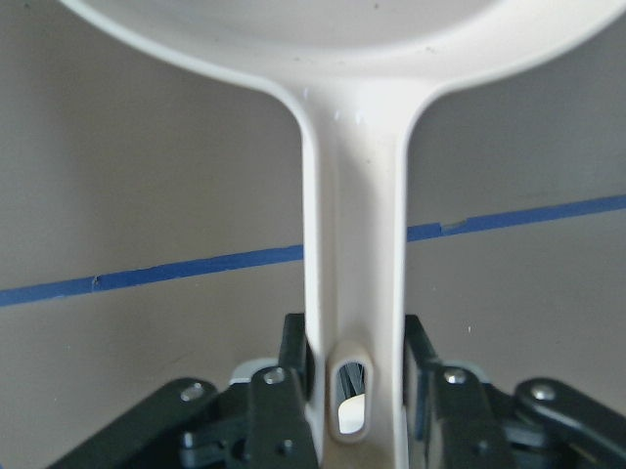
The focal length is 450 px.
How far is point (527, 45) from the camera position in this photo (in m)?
0.18

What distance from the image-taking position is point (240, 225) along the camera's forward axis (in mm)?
237

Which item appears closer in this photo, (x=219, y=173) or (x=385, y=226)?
(x=385, y=226)

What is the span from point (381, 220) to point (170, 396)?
3.06 inches

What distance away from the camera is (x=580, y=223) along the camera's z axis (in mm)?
276

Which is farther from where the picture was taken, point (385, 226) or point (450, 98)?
point (450, 98)

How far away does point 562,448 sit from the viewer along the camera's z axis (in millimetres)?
95

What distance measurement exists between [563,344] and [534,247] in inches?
3.27

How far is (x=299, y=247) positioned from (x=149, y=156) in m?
0.09

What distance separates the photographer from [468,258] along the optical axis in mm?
270

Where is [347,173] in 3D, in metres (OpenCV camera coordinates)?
(0.009, -0.019, 0.140)

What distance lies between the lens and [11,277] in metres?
0.22

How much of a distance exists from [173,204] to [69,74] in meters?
0.07

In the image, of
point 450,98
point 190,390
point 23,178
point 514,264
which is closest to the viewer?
point 190,390

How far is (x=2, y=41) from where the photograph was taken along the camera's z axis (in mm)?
184

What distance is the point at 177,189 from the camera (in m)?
0.23

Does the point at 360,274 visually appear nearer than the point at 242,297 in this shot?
Yes

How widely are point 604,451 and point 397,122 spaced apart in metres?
0.10

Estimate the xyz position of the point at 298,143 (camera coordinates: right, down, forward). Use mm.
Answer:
(-9, -45, 226)

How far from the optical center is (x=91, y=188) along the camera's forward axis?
21.7cm

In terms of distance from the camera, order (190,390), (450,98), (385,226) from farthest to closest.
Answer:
(450,98), (385,226), (190,390)

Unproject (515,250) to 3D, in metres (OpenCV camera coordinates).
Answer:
(0.121, 0.010, 0.275)

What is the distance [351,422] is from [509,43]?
0.16m
